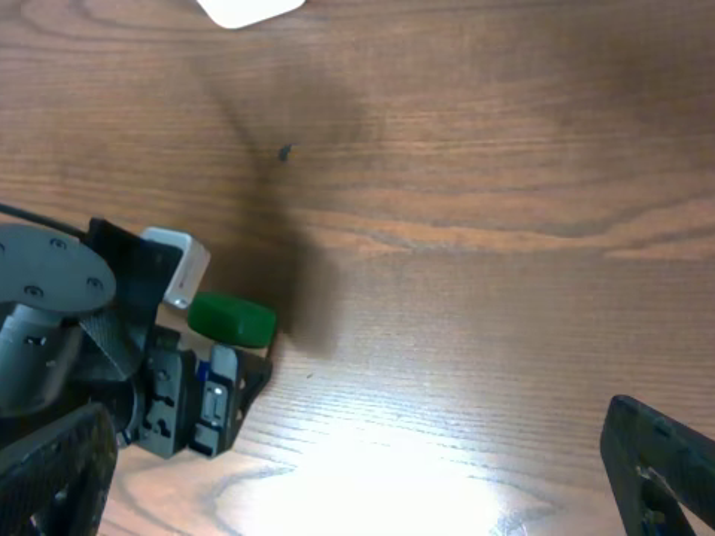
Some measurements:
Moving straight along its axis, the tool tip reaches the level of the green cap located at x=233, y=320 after 230 millimeters.
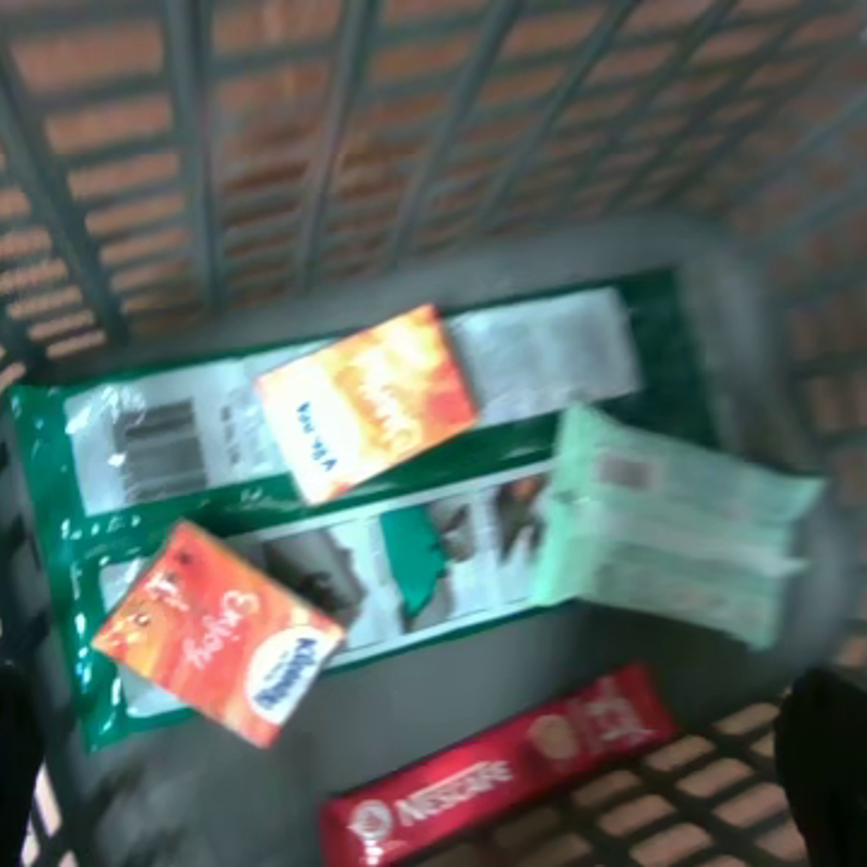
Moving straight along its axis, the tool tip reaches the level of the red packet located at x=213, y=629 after 147 millimeters.
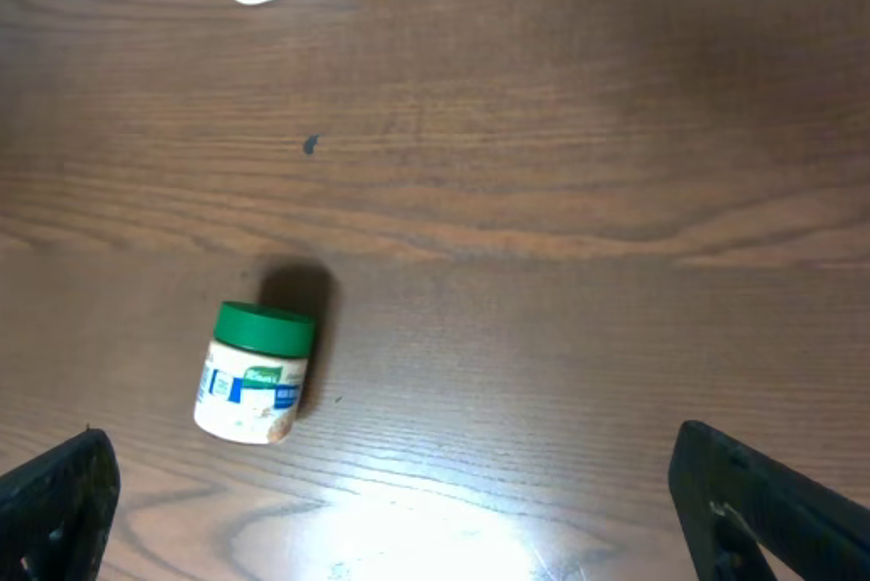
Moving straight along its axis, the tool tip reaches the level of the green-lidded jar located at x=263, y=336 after 230 millimeters.
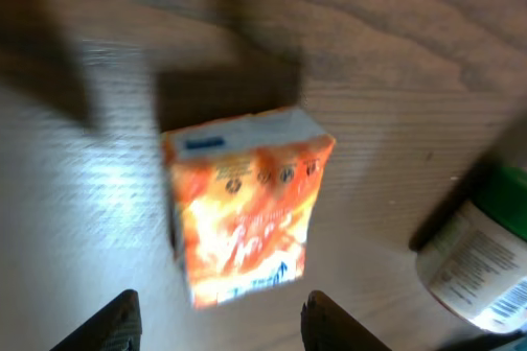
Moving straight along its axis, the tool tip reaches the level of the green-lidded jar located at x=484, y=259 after 81 millimeters.
